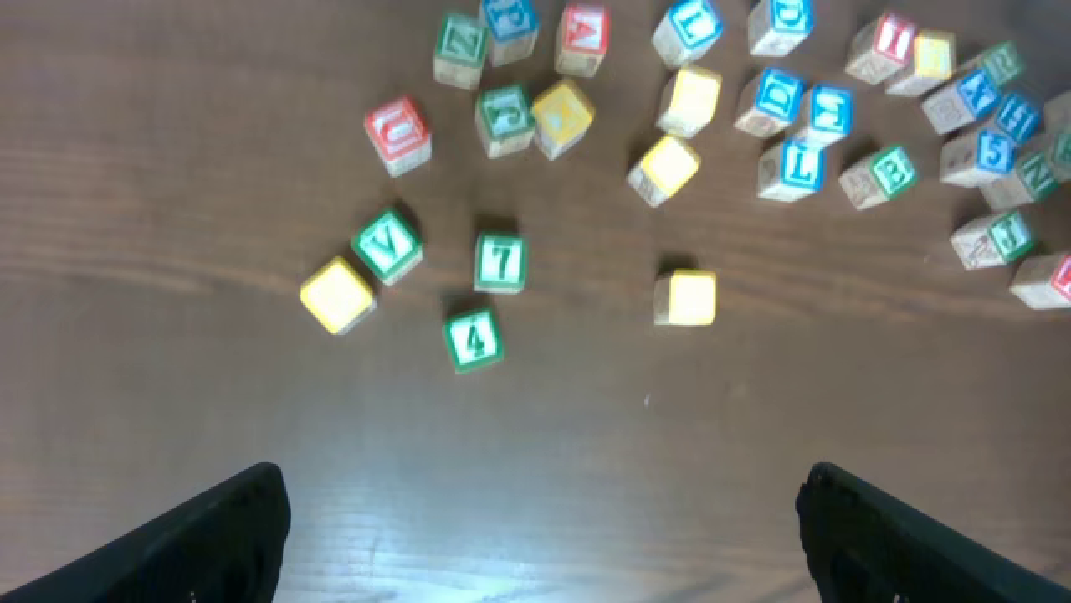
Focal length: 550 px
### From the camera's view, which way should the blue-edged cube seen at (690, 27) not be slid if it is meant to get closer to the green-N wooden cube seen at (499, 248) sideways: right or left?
right

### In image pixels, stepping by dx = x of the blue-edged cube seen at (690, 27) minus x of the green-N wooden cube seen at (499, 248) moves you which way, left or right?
right

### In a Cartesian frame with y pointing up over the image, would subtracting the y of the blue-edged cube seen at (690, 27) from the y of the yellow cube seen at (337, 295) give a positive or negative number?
negative

